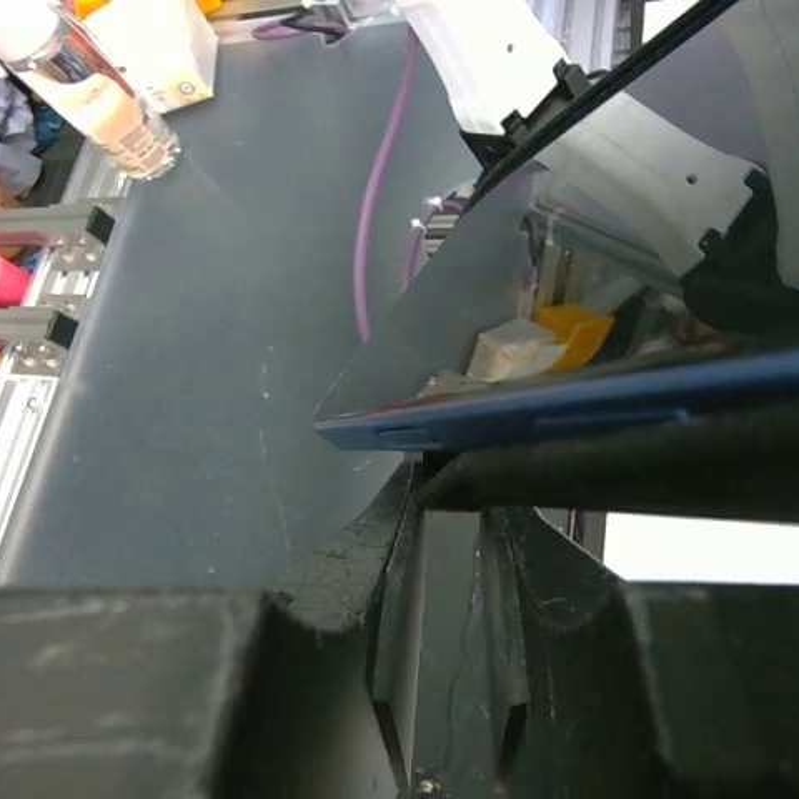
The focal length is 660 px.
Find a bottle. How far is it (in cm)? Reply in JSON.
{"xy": [37, 40], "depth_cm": 53.2}
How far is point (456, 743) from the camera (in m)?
0.426
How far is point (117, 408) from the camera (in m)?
0.604
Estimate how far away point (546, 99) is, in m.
0.399
